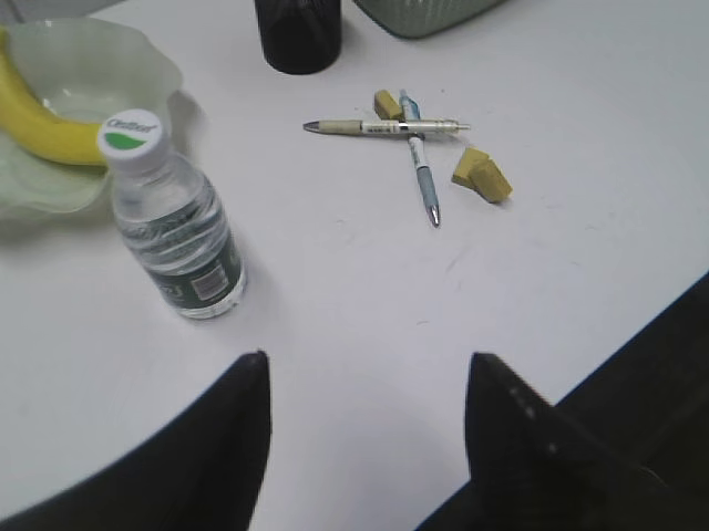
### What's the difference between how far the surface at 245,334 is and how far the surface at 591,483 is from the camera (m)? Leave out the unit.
0.315

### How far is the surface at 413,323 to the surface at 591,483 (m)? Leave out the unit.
0.320

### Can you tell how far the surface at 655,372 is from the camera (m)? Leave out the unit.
0.411

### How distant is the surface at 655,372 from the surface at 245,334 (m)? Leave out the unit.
0.305

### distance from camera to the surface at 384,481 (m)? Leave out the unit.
0.338

